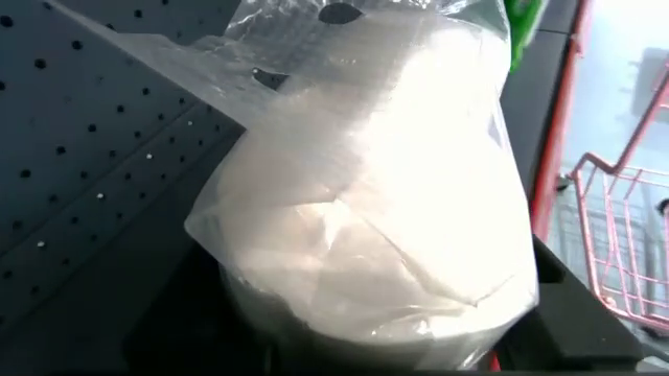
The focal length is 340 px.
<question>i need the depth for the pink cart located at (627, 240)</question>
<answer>124.4 cm</answer>
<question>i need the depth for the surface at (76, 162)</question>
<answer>25.7 cm</answer>
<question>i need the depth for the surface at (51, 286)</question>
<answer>26.4 cm</answer>
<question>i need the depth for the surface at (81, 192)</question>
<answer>26.5 cm</answer>
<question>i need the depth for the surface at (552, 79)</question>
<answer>37.5 cm</answer>
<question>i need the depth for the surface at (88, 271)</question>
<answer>28.4 cm</answer>
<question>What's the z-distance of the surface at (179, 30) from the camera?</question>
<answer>29.6 cm</answer>
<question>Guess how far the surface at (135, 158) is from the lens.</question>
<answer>30.2 cm</answer>
